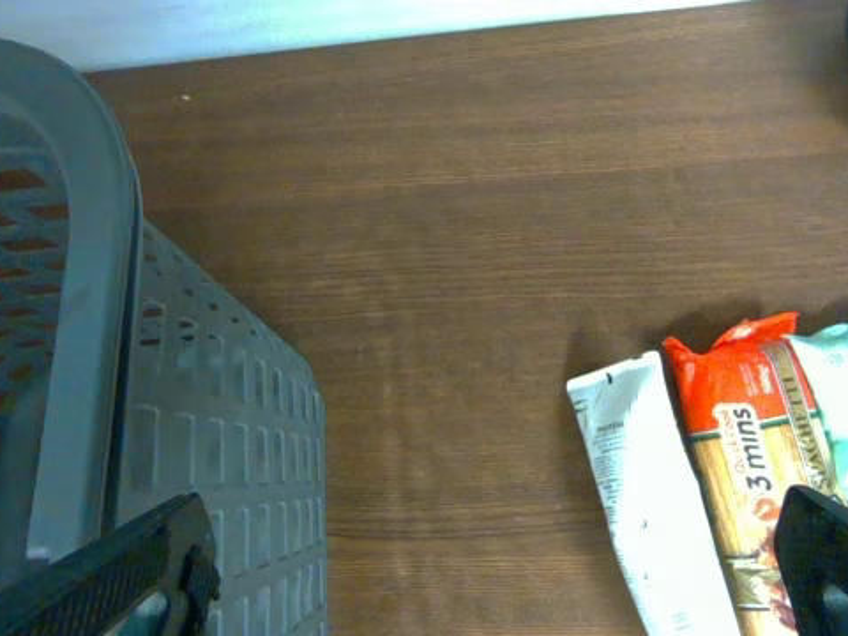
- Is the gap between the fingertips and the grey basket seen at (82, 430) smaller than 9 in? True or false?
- True.
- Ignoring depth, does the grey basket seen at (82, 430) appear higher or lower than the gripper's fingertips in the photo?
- Higher.
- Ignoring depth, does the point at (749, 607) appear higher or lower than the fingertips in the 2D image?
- Lower.
